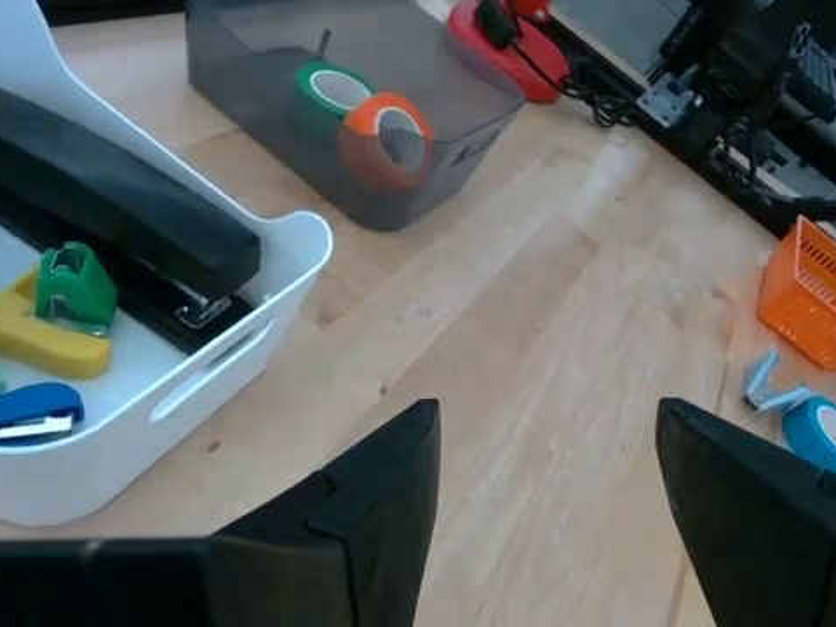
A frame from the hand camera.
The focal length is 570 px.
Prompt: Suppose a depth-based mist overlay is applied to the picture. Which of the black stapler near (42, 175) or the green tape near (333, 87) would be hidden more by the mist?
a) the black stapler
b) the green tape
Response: b

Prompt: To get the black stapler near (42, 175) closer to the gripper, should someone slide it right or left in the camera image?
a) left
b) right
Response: b

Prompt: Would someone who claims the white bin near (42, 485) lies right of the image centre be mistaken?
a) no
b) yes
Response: b

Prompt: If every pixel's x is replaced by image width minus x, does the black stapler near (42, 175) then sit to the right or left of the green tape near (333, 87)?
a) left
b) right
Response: b

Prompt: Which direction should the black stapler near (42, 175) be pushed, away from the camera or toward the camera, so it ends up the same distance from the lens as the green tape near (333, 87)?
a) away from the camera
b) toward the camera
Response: a

